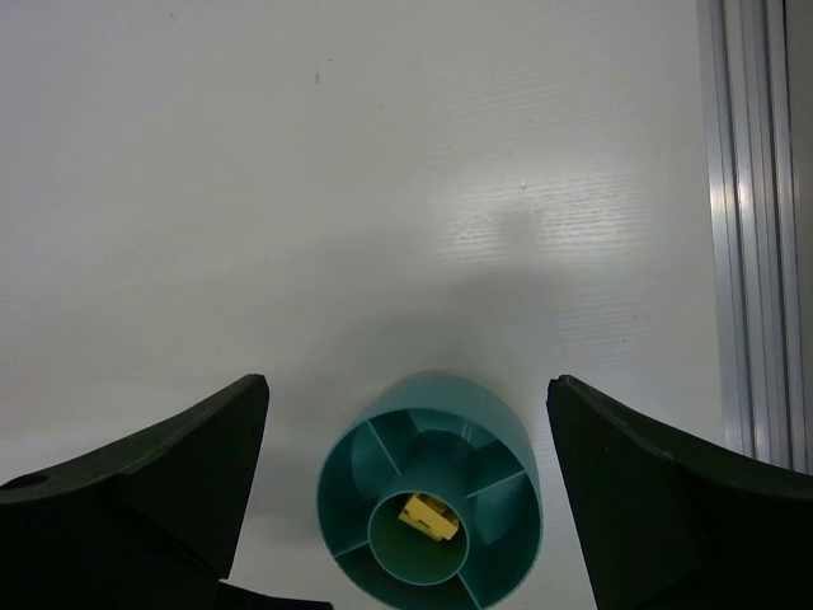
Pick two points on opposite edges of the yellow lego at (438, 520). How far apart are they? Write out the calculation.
Real span ≈ 3.3 cm
Edges: (407, 503), (457, 531)
Span in pixels = sqrt((457 - 407)^2 + (531 - 503)^2) = 57 px
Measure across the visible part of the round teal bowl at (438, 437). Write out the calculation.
Real span ≈ 15.2 cm
Edges: (318, 492), (539, 492)
Span in pixels = 539 - 318 = 221 px
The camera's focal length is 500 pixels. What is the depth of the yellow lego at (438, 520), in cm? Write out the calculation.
Distance = focal length * real span / span in pixels = 500 * 3.3 / 57 = 28.9 cm
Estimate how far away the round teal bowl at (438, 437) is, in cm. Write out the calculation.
Distance = focal length * real span / span in pixels = 500 * 15.2 / 221 = 34.4 cm
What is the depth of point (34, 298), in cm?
46.5
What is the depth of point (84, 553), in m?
0.066
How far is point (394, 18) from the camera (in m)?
0.367
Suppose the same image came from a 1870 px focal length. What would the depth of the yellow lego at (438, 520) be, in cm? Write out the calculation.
Distance = focal length * real span / span in pixels = 1870 * 3.3 / 57 = 108.3 cm
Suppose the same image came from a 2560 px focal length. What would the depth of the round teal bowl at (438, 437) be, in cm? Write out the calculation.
Distance = focal length * real span / span in pixels = 2560 * 15.2 / 221 = 176.1 cm
